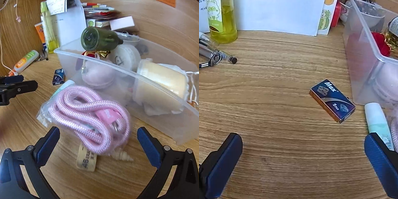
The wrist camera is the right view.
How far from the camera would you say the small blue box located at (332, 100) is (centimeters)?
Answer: 16.8 cm
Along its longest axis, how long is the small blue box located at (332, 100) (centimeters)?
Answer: 5.0 cm
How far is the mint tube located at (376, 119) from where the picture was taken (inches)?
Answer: 6.0 in
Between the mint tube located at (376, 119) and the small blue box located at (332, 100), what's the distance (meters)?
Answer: 0.052 m
